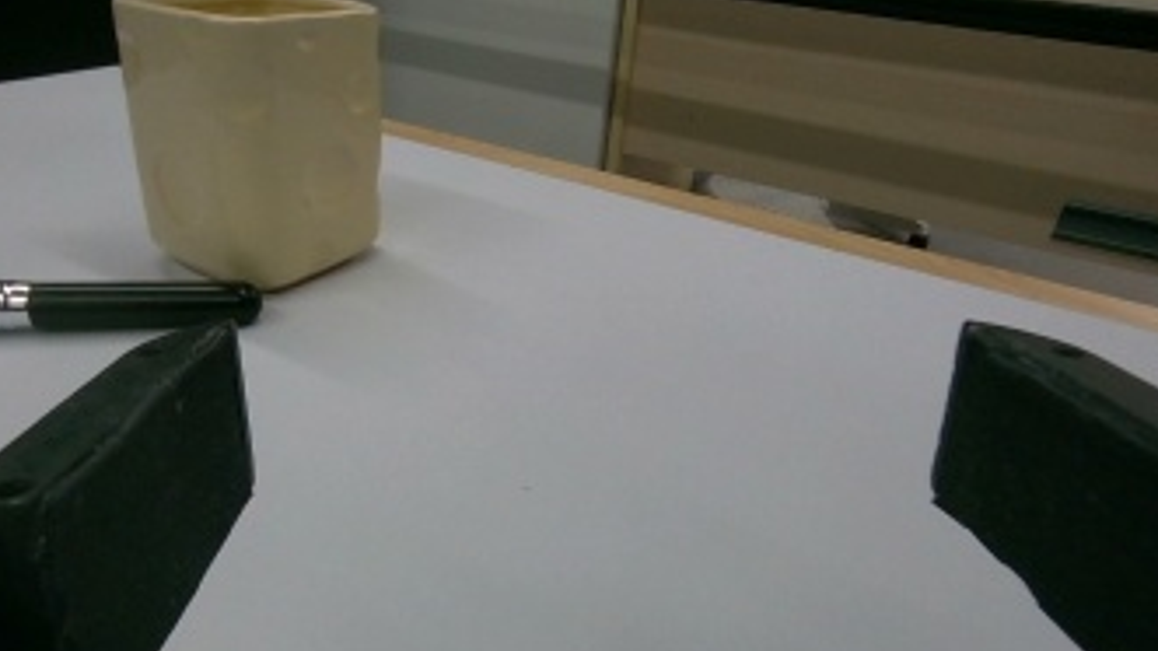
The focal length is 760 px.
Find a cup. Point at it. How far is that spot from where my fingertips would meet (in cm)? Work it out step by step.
Where the fingertips would meet: at (583, 348), depth ≈ 11.2 cm
Cup: at (250, 57), depth ≈ 26.5 cm
Ahead = object depth − fingertip depth = 26.5 − 11.2 = 15.3 cm
Right of the fingertips ≈ -10.4 cm
Down from the fingertips ≈ -9.3 cm
Straight-line distance = √(ahead² + right² + down²) = √(15.3² + (-10.4)² + (-9.3)²) = 20.7 cm
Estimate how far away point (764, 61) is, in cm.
138.3
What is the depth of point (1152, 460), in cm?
6.3
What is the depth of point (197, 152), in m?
0.285
